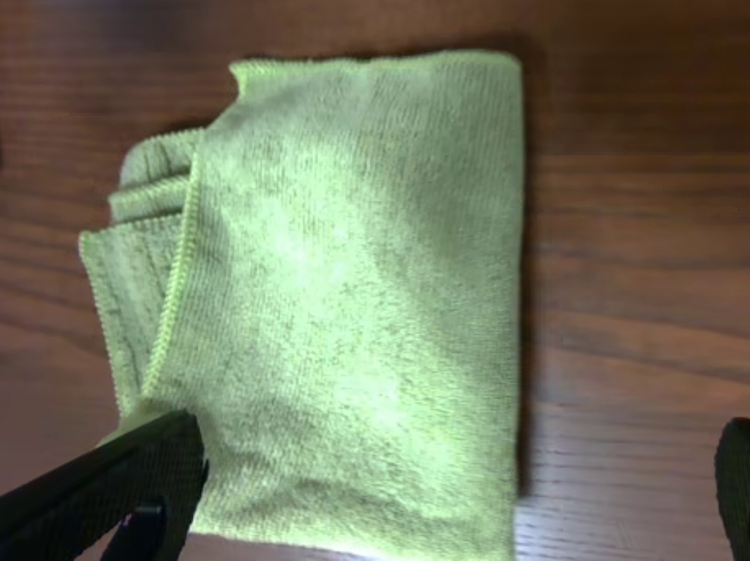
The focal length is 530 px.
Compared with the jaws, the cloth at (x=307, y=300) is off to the left.
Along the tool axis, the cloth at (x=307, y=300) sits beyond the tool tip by 9 centimetres.
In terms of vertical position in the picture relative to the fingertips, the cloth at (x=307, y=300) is further up.
